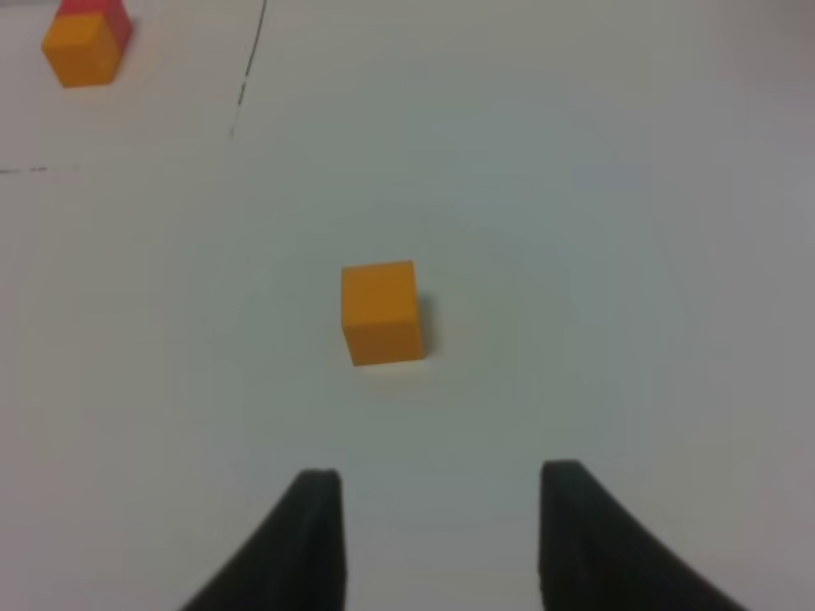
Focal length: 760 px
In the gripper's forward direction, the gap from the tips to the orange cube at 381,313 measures 26 centimetres.
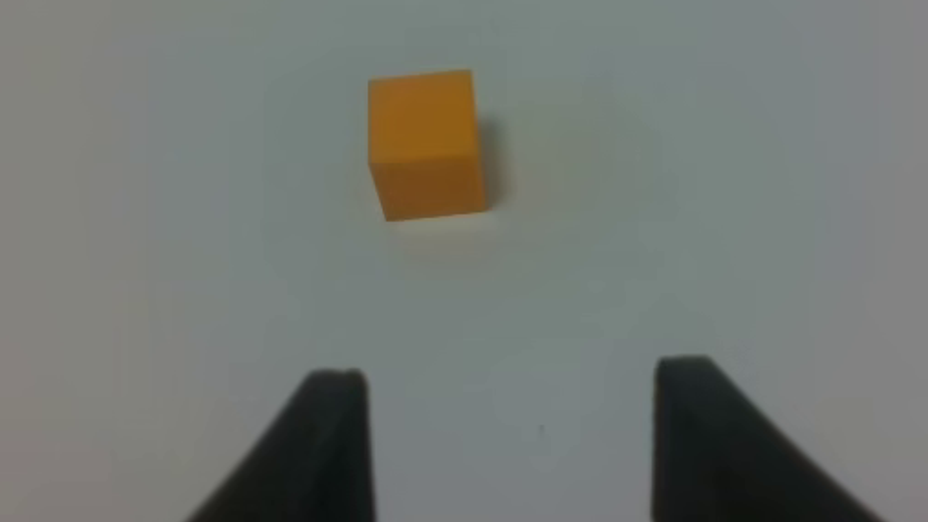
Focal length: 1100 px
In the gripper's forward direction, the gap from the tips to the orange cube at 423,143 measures 26 centimetres.
